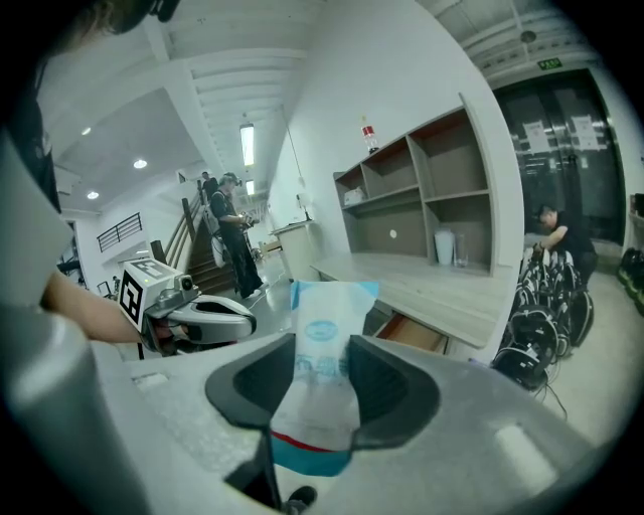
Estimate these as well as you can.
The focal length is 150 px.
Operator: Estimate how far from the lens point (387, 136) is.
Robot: 642 mm
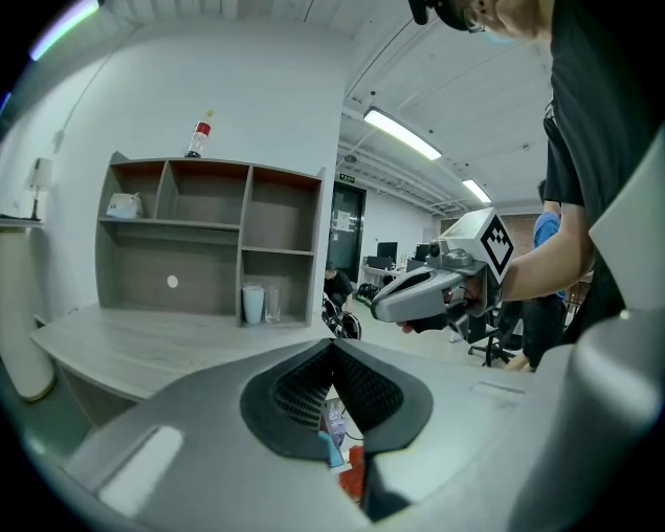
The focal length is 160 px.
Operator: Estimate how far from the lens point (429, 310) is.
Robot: 150 mm
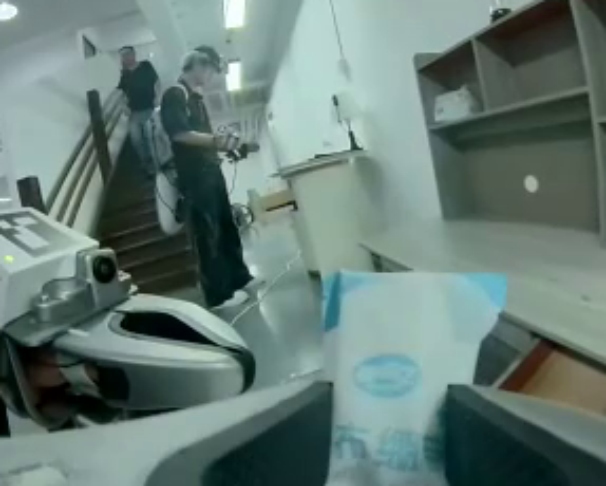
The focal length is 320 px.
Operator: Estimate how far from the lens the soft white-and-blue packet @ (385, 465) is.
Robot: 101 mm
